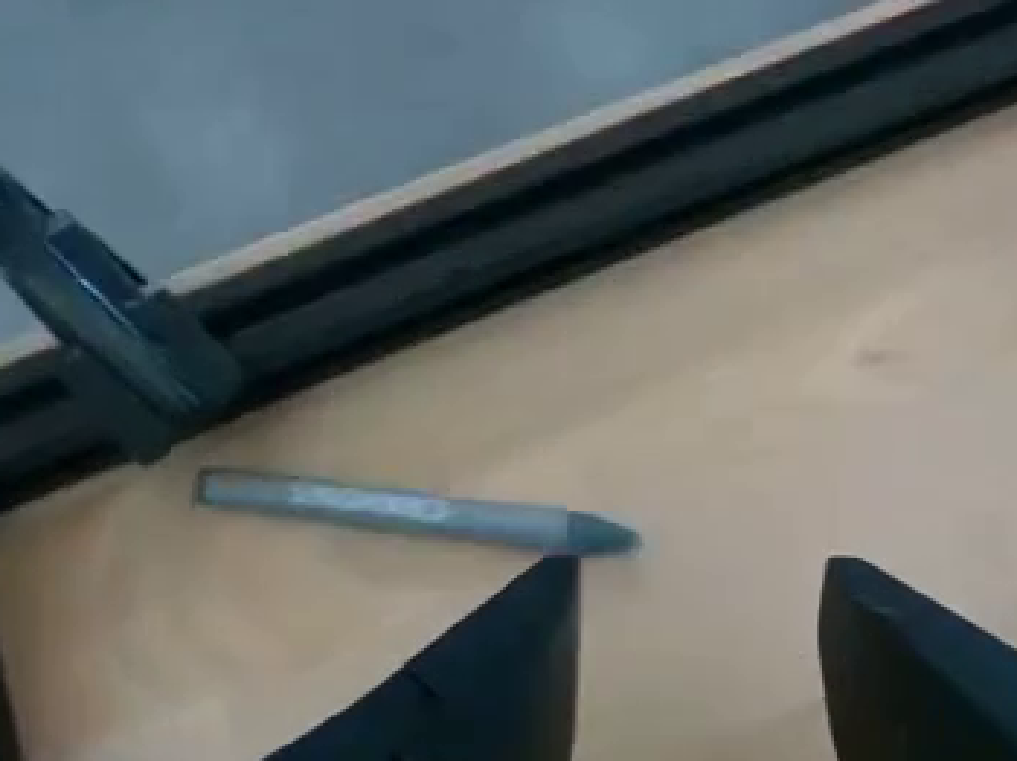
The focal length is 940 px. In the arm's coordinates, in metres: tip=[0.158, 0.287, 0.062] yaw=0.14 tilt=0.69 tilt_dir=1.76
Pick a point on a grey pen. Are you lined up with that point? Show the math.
Grey pen: pixel (411, 506)
Where the gripper would land if lowered vertically: (691, 669)
Error right in the image ≈ -0.056 m
Error up in the image ≈ 0.032 m
Image right, in the arm's axes = (cos(yaw), sin(yaw)) = (cos(0.14), sin(0.14)) = (0.990, 0.140)
Image up, in the arm's axes = (-sin(yaw), cos(yaw)) = (-0.140, 0.990)
Move = error right * image right + error up * image up = -0.056 * (0.990, 0.140) + 0.032 * (-0.140, 0.990) = (-0.060, 0.024) m
Target = tip + move = (0.158, 0.287) + (-0.060, 0.024) = (0.098, 0.311) m
Distance to move = sqrt((-0.060)^2 + 0.024^2) = 0.065 m
Lined up (within 0.02 m)? 0.065 >= 0.02, so no
